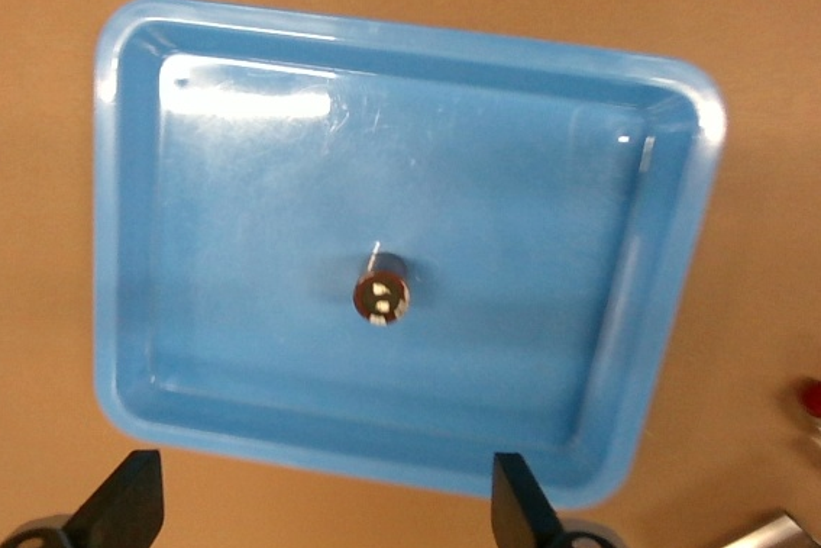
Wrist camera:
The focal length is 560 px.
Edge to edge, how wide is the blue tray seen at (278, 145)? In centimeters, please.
Approximately 33.3 centimetres.

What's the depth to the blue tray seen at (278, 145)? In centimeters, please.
Looks like 33.3 centimetres.

